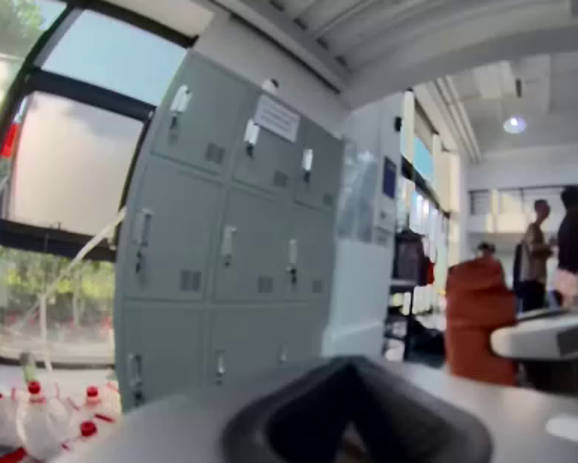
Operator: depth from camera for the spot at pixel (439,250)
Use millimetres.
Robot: 4469 mm
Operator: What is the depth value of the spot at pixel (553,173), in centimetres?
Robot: 328.4 cm
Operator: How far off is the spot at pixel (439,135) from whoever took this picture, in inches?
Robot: 191.0 in
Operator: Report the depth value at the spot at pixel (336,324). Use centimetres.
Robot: 114.2 cm
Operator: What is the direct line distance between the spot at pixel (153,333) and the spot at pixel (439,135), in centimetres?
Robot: 670.0 cm
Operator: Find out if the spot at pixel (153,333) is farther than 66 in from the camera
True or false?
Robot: false
